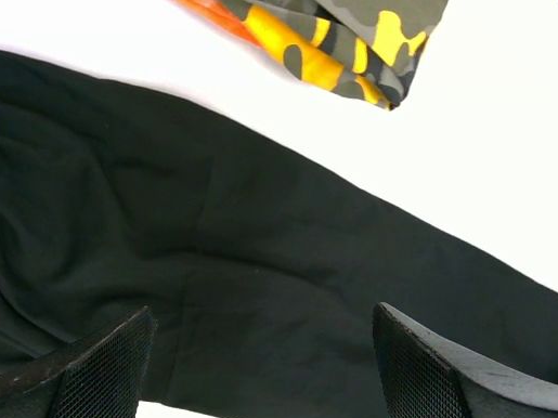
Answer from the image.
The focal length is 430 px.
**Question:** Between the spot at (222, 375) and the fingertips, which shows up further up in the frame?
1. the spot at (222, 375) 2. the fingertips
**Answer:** 2. the fingertips

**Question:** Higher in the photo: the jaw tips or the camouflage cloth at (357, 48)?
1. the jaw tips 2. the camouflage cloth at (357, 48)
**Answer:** 2. the camouflage cloth at (357, 48)

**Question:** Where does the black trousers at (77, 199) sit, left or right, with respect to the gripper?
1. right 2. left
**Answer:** 2. left

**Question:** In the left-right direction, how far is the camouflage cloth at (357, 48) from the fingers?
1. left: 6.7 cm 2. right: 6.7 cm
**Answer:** 2. right: 6.7 cm

